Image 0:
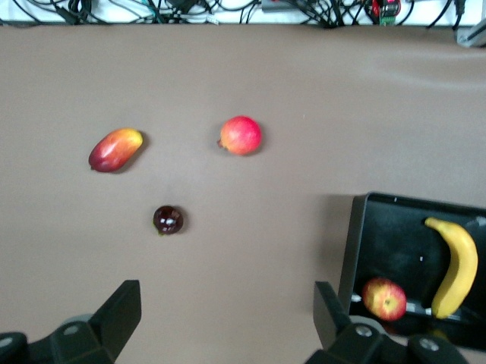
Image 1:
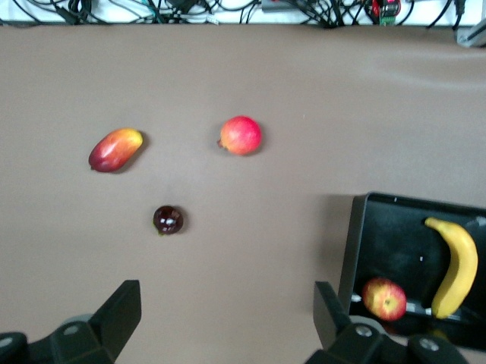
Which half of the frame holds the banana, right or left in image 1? right
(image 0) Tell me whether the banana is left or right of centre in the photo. right
